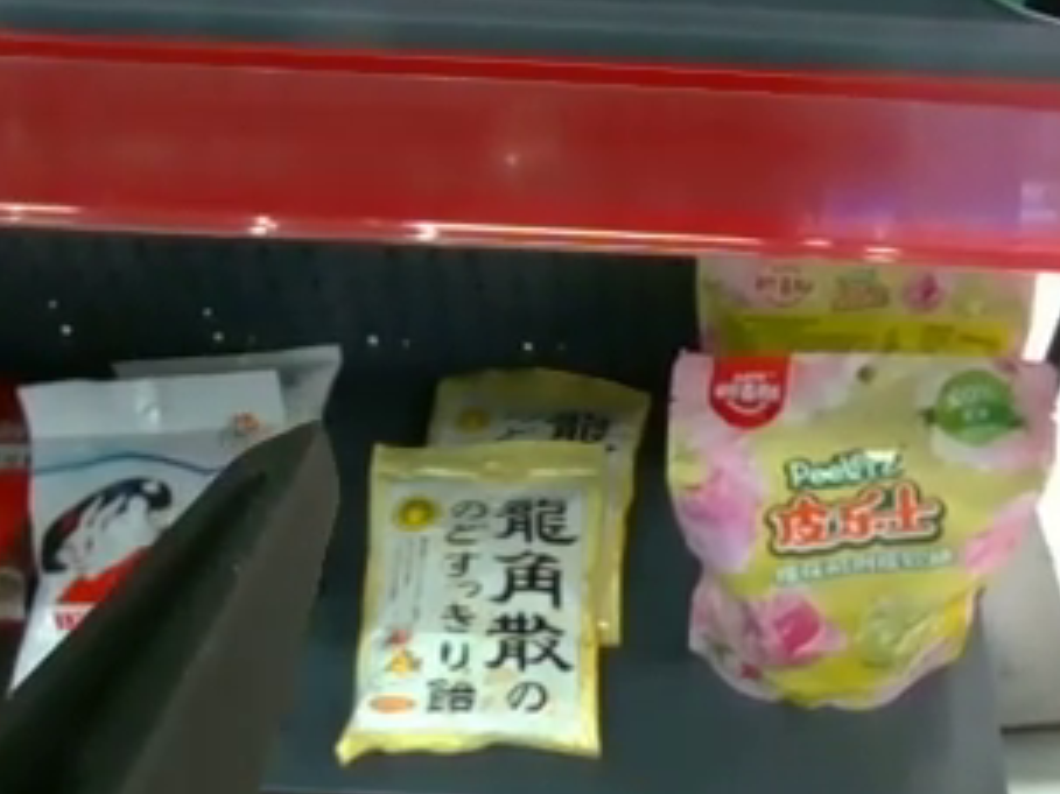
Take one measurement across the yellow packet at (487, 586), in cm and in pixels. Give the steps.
Actual size ≈ 12.9 cm
Edges: (366, 583), (604, 590)
Apparent size = √((604 - 366)² + (590 - 583)²) = 238 px
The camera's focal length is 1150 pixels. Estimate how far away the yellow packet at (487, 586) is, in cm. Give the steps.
Depth = focal length · actual size / apparent size = 1150 · 12.9 / 238 = 62.3 cm
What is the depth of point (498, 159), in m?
0.246
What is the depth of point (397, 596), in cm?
61.8
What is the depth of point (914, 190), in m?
0.250
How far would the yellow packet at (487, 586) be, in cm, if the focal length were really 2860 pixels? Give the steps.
Depth = focal length · actual size / apparent size = 2860 · 12.9 / 238 = 155.0 cm
